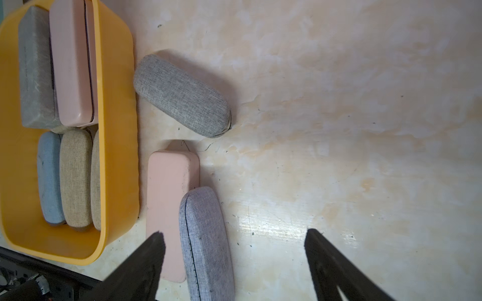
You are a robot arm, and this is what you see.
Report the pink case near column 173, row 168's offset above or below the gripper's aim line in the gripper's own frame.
3.9 centimetres down
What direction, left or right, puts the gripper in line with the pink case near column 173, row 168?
left
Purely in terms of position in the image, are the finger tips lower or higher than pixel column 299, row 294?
higher
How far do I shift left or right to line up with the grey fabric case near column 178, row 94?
7.7 centimetres left
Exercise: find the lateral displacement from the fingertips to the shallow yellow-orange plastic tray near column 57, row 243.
27.2 centimetres left
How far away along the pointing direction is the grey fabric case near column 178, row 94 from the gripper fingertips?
16.0 centimetres
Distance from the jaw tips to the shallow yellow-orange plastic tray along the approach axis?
10.2 centimetres
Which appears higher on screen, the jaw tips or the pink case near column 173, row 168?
the pink case near column 173, row 168
